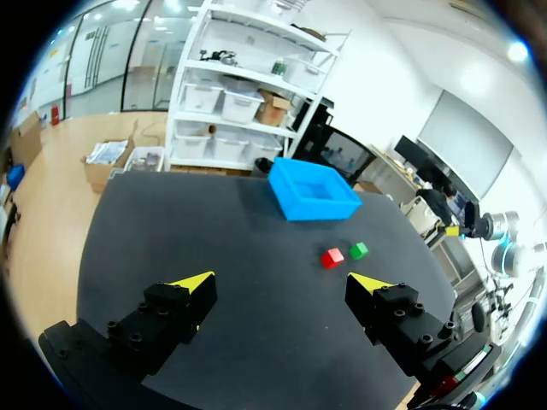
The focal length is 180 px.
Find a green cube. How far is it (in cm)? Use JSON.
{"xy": [357, 251], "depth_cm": 40.0}
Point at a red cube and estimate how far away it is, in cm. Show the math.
Location: (333, 258)
Edge pixels: (323, 264), (340, 252)
Size in pixels = sqrt((340 - 323)^2 + (264 - 252)^2) = 21 px
True size: about 4.3 cm
Depth = focal length * true size / size in pixels = 180 * 4.3 / 21 = 36.9 cm
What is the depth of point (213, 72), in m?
1.217
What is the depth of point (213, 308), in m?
0.214
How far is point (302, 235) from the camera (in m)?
0.395
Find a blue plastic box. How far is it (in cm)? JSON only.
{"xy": [312, 192], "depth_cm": 54.6}
